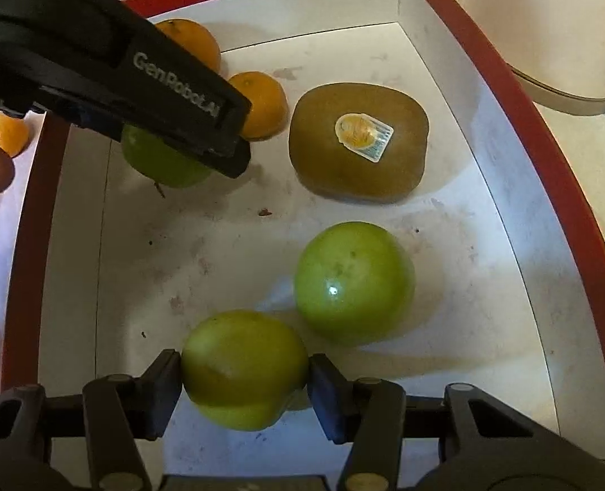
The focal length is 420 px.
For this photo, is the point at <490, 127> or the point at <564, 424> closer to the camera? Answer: The point at <564, 424> is closest.
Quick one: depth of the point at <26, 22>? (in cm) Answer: The camera is 6.2 cm from the point at <26, 22>.
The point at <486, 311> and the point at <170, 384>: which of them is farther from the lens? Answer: The point at <486, 311>, it's more distant.
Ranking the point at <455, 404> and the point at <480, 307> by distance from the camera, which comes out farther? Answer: I'd go with the point at <480, 307>.
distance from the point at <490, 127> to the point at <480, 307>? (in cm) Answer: Approximately 8.6 cm.
